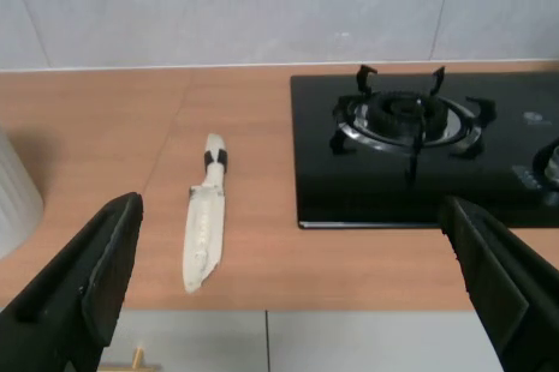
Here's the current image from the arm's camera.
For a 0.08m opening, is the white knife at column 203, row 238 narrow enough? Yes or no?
Yes
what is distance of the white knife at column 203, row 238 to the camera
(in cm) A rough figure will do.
Approximately 39cm
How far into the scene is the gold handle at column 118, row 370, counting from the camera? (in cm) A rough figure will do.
Approximately 47cm
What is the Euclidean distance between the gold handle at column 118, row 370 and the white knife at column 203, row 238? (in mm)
Approximately 212mm
